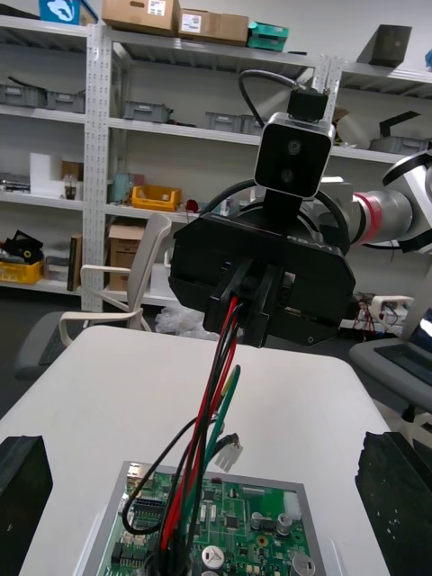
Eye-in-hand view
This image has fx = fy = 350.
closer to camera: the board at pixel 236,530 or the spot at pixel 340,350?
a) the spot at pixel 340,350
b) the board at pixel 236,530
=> b
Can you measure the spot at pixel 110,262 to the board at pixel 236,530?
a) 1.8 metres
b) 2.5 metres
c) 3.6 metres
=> b
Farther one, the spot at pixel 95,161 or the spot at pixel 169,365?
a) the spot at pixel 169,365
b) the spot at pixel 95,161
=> b
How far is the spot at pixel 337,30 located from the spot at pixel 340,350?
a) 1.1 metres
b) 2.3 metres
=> b
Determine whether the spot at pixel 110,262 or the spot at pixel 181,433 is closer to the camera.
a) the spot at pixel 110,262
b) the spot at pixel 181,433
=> b
